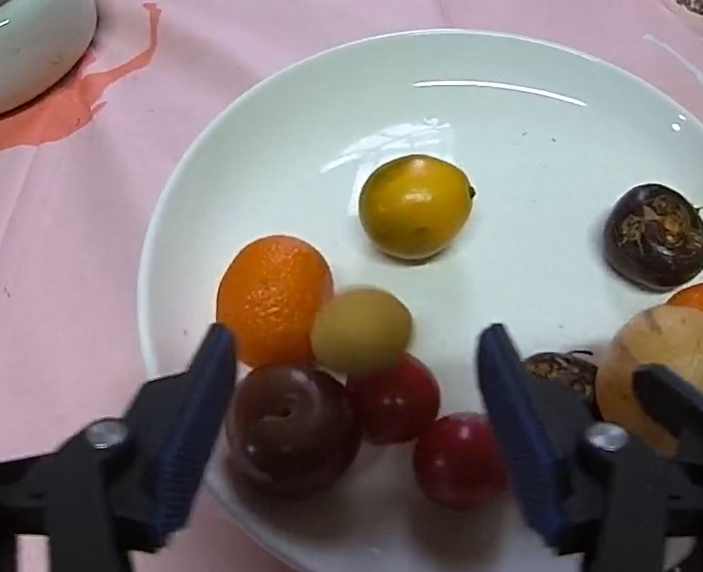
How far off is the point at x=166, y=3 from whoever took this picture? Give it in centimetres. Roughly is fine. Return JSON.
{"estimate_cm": 31}

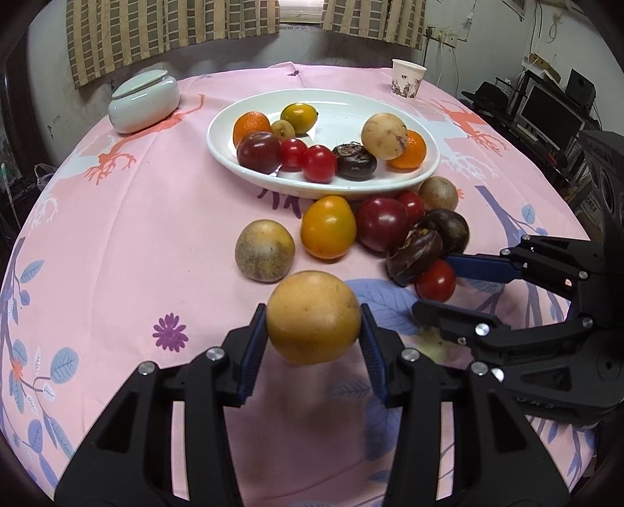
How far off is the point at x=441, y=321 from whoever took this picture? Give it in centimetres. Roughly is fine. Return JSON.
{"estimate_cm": 11}

